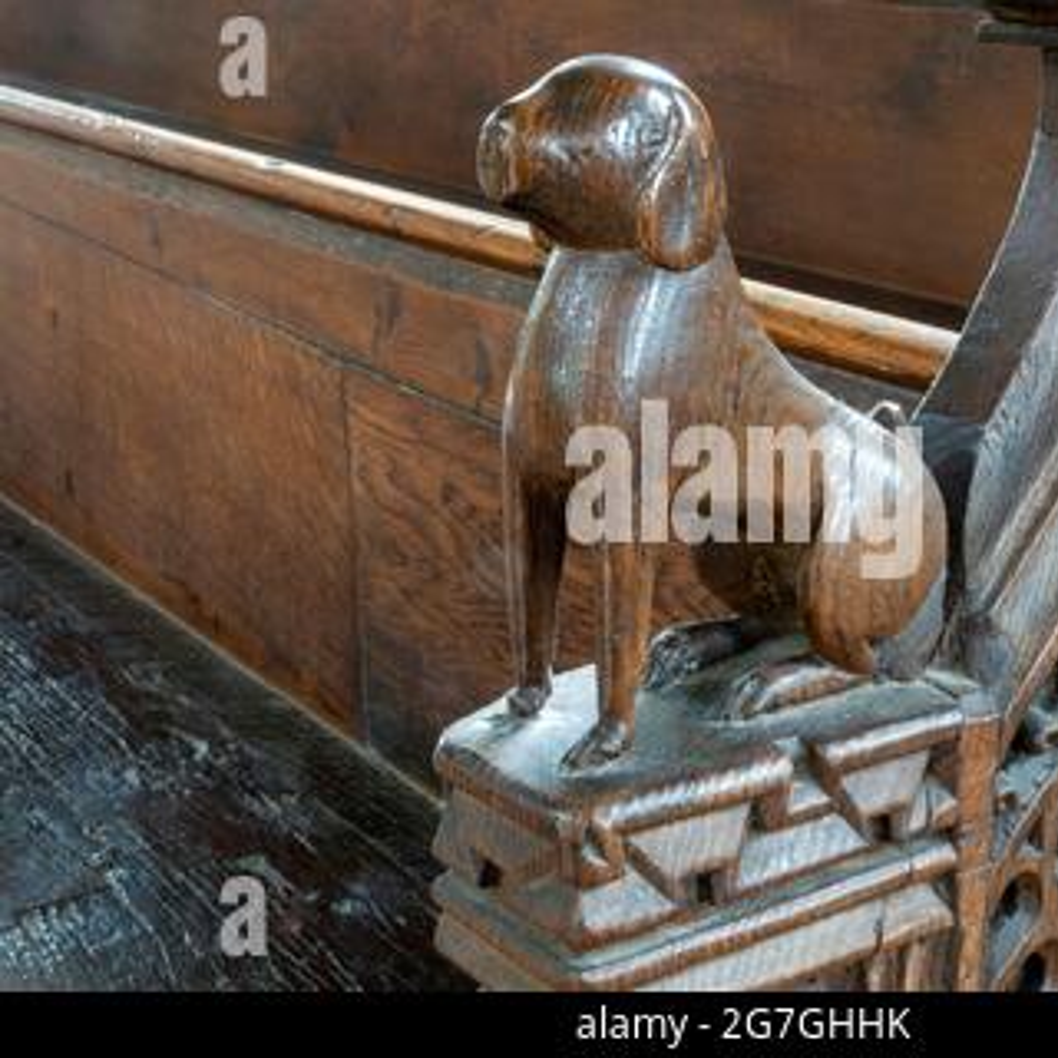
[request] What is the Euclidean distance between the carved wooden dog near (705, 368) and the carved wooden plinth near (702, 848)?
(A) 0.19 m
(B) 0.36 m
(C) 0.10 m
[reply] (A)
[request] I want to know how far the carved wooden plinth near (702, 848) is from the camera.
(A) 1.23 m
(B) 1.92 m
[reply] (A)
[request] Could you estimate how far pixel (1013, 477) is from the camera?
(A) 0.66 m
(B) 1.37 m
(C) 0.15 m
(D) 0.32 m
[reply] (B)
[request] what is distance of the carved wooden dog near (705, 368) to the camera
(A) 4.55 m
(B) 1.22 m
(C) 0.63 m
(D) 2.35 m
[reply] (B)
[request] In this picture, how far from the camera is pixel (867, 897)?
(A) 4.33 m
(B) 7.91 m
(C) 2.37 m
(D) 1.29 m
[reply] (D)
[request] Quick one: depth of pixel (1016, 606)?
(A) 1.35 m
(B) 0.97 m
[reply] (A)
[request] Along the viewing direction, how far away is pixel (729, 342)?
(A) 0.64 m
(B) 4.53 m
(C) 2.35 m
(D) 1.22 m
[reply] (D)
